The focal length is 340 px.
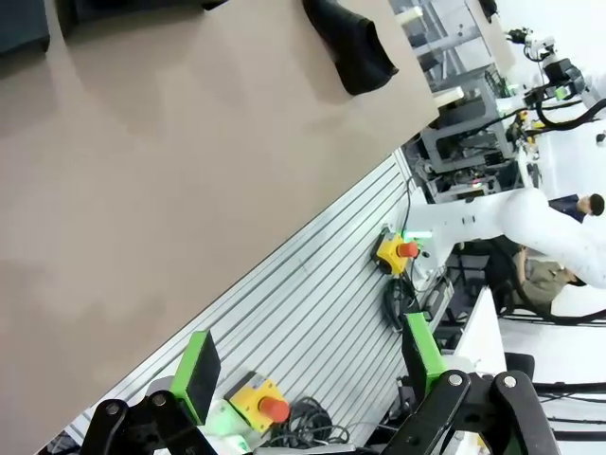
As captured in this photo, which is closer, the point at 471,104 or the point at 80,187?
the point at 80,187

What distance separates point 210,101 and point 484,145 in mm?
2484

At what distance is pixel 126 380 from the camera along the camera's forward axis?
0.436 metres

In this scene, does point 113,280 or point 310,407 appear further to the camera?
point 310,407

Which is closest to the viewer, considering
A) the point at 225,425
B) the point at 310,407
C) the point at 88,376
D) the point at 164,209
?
the point at 88,376

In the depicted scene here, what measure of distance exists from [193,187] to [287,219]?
0.152 metres

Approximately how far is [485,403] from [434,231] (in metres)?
0.840

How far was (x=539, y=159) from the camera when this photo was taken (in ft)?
6.772

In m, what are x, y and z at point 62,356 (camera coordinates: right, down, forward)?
(-0.249, 0.127, 0.274)

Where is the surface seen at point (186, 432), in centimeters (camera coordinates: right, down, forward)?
(-3.4, 5.7, 8.2)

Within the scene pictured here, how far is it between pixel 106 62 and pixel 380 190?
724 millimetres

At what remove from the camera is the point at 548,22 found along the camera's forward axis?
2.039 metres

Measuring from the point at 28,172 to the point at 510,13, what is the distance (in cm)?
350.9

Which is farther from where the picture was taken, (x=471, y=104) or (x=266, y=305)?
(x=471, y=104)

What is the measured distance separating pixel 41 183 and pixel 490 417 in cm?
39.5

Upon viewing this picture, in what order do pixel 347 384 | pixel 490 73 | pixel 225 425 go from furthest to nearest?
pixel 490 73 → pixel 347 384 → pixel 225 425

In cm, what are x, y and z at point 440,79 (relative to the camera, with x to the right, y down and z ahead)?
(120.3, -135.8, 267.0)

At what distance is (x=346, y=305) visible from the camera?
76.9 centimetres

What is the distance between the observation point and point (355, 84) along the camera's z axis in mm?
607

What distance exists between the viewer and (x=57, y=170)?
11.42 inches

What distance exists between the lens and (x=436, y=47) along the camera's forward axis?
2.091 m

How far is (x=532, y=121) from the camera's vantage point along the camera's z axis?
7.330 feet

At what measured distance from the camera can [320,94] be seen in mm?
577
